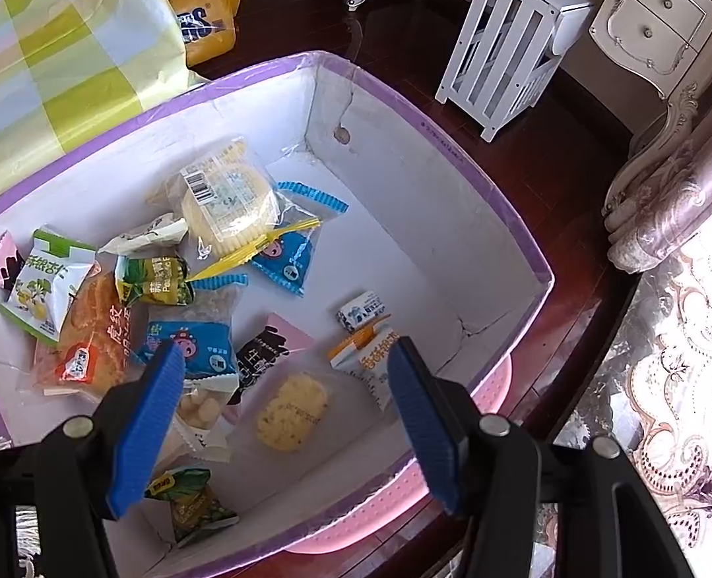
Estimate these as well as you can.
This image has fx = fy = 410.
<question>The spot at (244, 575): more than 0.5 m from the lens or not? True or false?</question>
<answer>True</answer>
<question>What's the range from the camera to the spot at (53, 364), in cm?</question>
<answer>19.5 cm</answer>
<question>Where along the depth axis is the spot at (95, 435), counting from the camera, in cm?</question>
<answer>6.7 cm</answer>
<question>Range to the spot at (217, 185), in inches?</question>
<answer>10.2 in</answer>
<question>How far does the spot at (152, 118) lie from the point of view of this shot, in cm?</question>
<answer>22.5 cm</answer>
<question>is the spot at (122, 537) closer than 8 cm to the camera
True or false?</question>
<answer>False</answer>
